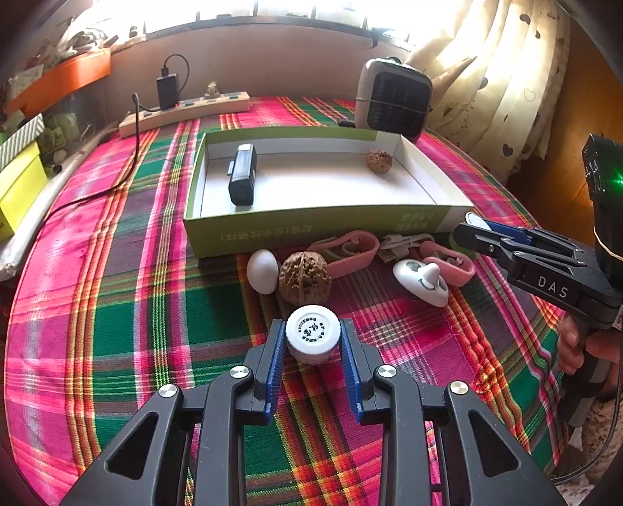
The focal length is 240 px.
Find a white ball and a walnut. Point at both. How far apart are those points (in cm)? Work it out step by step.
White ball: pixel (263, 269), depth ≈ 12.8 cm
Walnut: pixel (303, 273), depth ≈ 12.3 cm
Offset across the image ≈ 2.2 cm
Depth offset = 12.8 - 12.3 = 0.5 cm
Straight-line distance = √(offset across the image² + depth offset²) = √(2.2² + 0.5²) = 2.3 cm
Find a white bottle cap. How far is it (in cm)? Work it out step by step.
Location: (312, 329)
Edge pixels: (313, 305), (313, 364)
Span in the image = 364 - 305 = 59 px
Real span ≈ 2.9 cm
Distance from the camera = focal length · real span / span in the image = 240 · 2.9 / 59 = 11.8 cm
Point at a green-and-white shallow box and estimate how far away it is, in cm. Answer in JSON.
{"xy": [316, 188], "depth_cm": 21.6}
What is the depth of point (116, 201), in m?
0.18
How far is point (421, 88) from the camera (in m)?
0.26
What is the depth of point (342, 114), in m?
0.41
